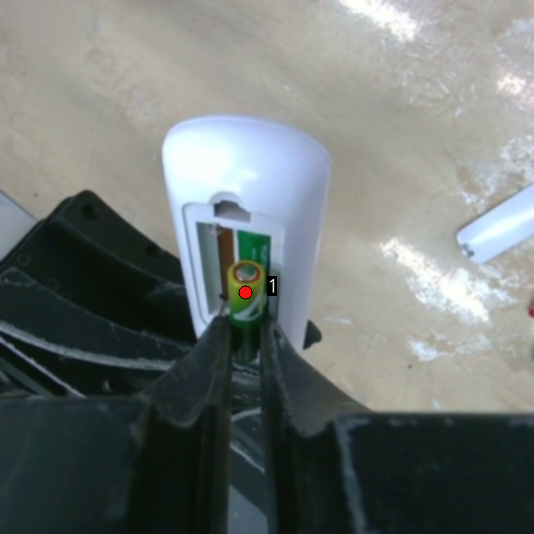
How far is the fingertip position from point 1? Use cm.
Distance is 2.6 cm.
